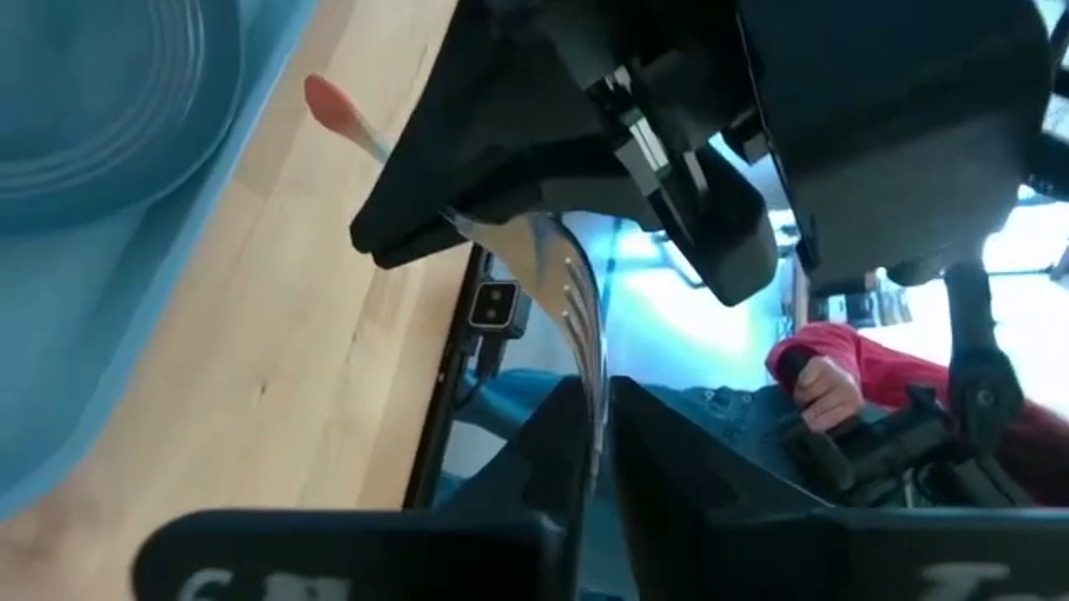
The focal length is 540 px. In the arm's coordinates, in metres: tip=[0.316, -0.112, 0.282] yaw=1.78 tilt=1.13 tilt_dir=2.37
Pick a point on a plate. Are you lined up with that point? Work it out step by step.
Plate: pixel (121, 67)
Going straight down, the gripper lands at: (45, 402)
Offset right in the image ≈ 0.003 m
Offset up in the image ≈ 0.163 m
Image right, in the arm's axes = (cos(yaw), sin(yaw)) = (cos(1.78), sin(1.78)) = (-0.208, 0.978)
Image up, in the arm's axes = (-sin(yaw), cos(yaw)) = (-0.978, -0.208)
Move = offset right × image right + offset up × image up = 0.003 × (-0.208, 0.978) + 0.163 × (-0.978, -0.208) = (-0.160, -0.031) m
New position = tip + move = (0.316, -0.112) + (-0.160, -0.031) = (0.156, -0.143) m
Distance to move = √((-0.160)² + (-0.031)²) = 0.163 m
Lined up (within 0.02 m)? 0.163 ≥ 0.02, so no
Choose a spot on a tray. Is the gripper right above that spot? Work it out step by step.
Tray: pixel (87, 276)
Going straight down, the gripper lands at: (45, 402)
Offset right in the image ≈ 0.008 m
Offset up in the image ≈ 0.060 m
Image right, in the arm's axes = (cos(yaw), sin(yaw)) = (cos(1.78), sin(1.78)) = (-0.208, 0.978)
Image up, in the arm's axes = (-sin(yaw), cos(yaw)) = (-0.978, -0.208)
Move = offset right × image right + offset up × image up = 0.008 × (-0.208, 0.978) + 0.060 × (-0.978, -0.208) = (-0.060, -0.005) m
New position = tip + move = (0.316, -0.112) + (-0.060, -0.005) = (0.256, -0.117) m
Distance to move = √((-0.060)² + (-0.005)²) = 0.060 m
Lined up (within 0.02 m)? 0.060 ≥ 0.02, so no
